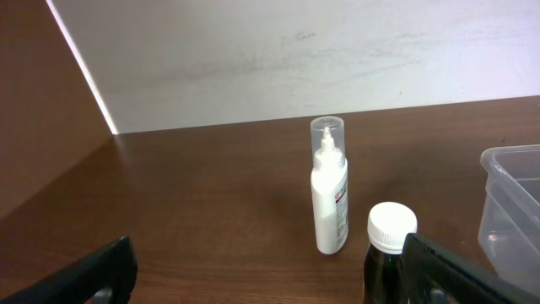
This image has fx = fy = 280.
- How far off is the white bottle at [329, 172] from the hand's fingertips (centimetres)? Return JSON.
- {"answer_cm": 16.0}
